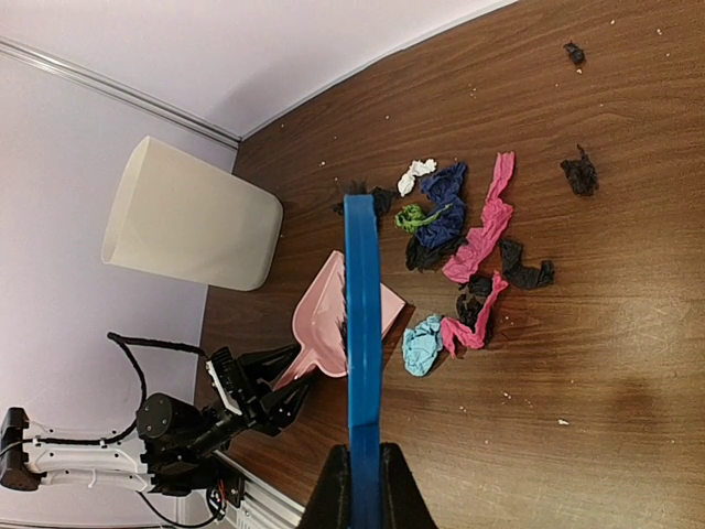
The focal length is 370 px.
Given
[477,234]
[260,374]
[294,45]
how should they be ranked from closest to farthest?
[477,234] → [260,374] → [294,45]

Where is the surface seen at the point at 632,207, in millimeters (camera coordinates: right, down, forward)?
(245, -48, 268)

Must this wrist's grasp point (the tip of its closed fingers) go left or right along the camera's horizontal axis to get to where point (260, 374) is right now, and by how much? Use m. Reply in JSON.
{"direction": "left", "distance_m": 0.131}

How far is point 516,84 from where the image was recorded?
1.250 ft

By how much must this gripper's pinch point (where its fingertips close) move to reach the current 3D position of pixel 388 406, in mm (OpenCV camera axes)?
(33, 108, 308)

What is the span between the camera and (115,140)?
71.1cm

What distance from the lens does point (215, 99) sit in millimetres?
768

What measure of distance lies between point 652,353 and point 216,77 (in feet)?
2.775

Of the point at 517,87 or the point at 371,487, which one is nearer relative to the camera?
the point at 371,487

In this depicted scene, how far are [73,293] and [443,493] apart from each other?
2.517ft

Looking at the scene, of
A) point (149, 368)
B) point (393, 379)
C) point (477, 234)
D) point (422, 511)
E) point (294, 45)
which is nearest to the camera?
point (422, 511)

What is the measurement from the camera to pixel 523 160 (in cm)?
35.8

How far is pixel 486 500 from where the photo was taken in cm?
29.1

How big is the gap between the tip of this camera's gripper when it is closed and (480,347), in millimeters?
263

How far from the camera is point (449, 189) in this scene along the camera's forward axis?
39.9cm

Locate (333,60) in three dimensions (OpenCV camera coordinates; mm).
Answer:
(-46, -372, 621)

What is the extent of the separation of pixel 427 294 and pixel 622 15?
0.411 m

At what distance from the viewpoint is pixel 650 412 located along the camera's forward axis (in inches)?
8.61

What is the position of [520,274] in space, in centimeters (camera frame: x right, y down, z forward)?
(15.2, 1.2, 32.9)

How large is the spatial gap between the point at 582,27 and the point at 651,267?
296mm

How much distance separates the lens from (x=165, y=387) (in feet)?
2.425

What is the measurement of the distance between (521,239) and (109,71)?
89.6cm

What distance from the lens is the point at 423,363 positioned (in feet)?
1.216

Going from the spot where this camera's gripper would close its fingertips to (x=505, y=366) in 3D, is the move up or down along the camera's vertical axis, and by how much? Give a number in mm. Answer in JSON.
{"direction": "down", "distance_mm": 43}

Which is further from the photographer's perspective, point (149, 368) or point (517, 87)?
point (149, 368)

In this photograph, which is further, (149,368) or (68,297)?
(149,368)

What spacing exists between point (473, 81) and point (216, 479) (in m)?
0.767
